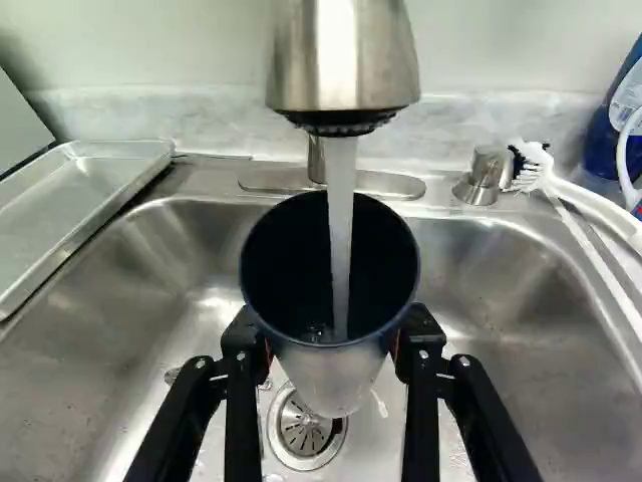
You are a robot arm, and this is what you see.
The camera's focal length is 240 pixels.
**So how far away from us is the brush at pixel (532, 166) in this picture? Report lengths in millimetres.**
The brush at pixel (532, 166) sits about 281 mm away.

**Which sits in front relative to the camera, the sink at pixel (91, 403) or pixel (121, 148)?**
The sink at pixel (91, 403) is nearer the lens.

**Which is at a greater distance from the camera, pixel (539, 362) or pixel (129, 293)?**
Pixel (129, 293), by depth.

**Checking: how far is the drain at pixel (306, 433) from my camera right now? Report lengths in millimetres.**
328 mm.

